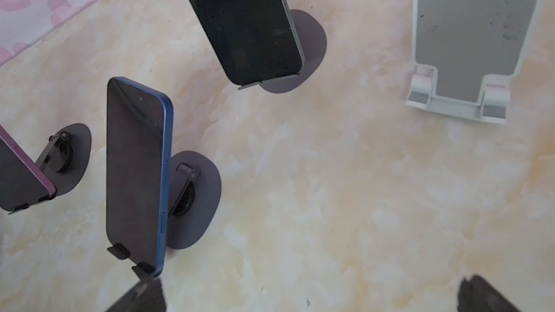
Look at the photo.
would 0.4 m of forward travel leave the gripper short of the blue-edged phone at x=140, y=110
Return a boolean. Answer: False
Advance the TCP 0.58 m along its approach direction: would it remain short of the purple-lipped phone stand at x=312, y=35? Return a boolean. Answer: False
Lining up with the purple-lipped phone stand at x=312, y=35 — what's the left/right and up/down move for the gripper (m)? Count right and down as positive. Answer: [0.008, -0.009]
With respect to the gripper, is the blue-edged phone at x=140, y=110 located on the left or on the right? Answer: left
